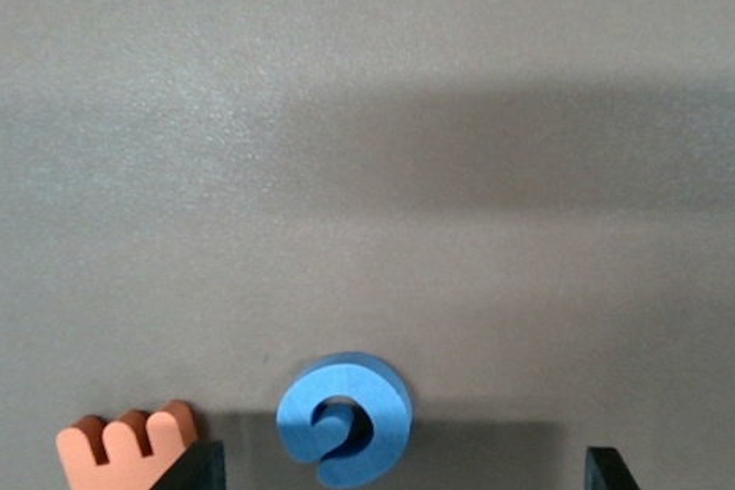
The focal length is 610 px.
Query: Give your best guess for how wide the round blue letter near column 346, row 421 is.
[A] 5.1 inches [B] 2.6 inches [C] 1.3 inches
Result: C
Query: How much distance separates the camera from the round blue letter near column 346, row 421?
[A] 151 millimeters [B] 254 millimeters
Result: A
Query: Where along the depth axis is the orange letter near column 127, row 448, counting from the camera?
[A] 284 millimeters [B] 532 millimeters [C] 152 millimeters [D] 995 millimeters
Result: C
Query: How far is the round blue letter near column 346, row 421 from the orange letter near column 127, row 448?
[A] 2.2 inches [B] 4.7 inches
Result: A
